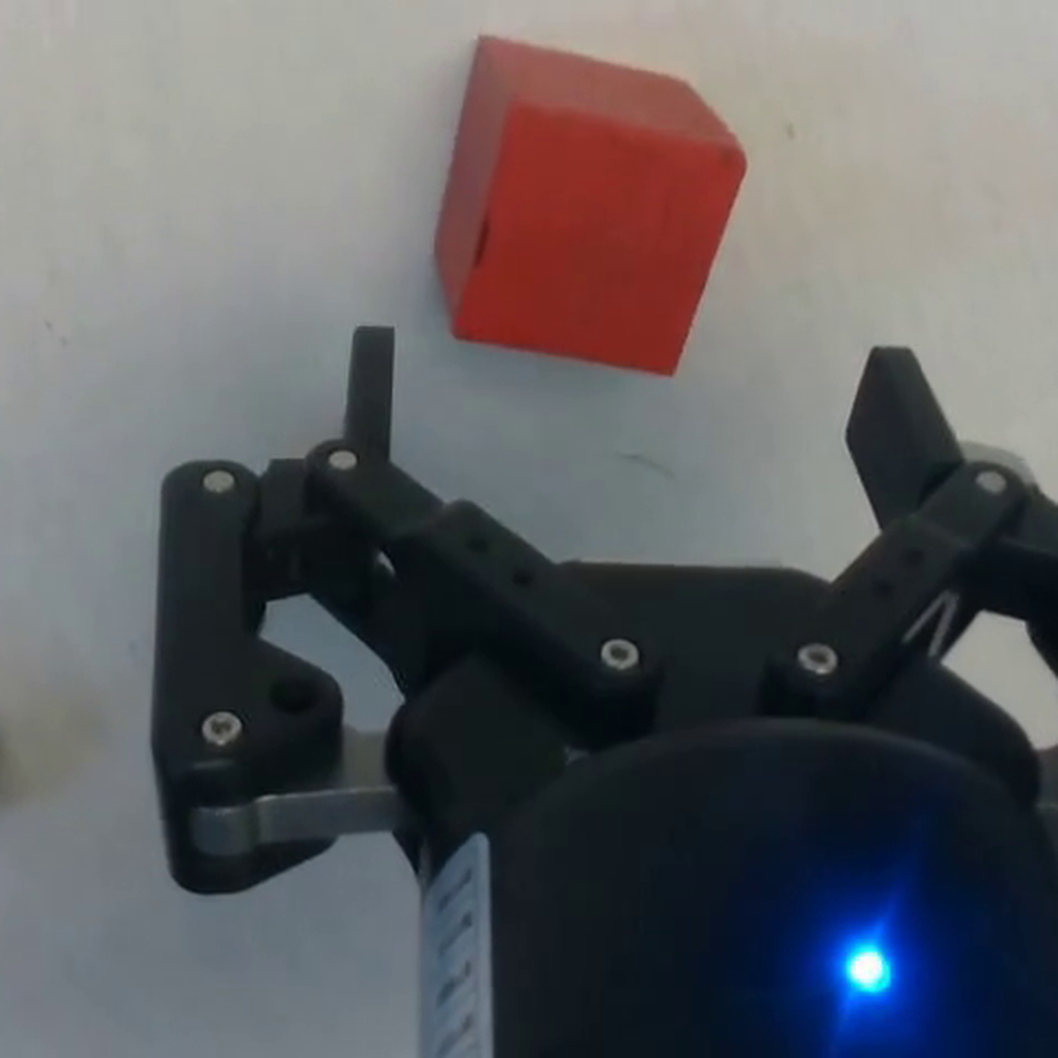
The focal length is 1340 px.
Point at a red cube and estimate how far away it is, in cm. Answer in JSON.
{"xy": [585, 203], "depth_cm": 26.2}
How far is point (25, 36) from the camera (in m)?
0.282
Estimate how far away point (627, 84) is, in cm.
28.1
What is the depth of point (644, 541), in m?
0.369
